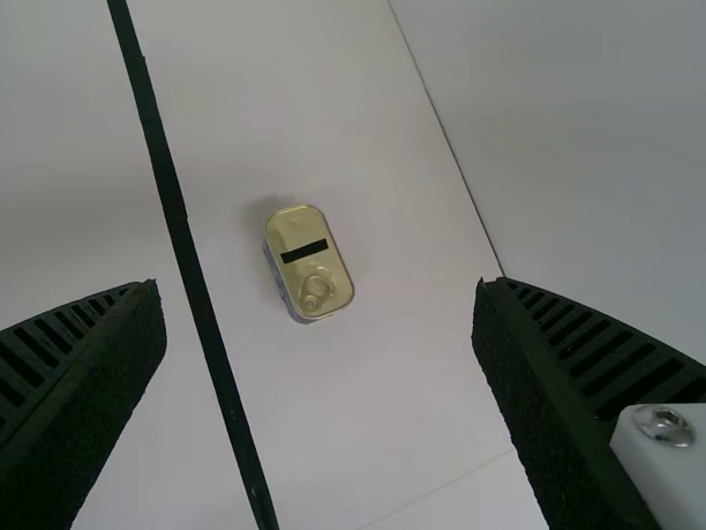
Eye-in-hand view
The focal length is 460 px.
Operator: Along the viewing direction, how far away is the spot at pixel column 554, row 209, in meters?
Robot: About 0.419 m.
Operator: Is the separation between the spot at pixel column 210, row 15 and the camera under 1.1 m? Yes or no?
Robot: Yes.
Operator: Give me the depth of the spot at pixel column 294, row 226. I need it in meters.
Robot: About 0.398 m.
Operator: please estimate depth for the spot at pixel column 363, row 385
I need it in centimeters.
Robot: About 42.2 cm.
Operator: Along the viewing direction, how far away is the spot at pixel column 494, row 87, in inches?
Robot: About 17.6 in.
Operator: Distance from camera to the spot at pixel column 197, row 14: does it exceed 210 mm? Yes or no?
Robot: Yes.
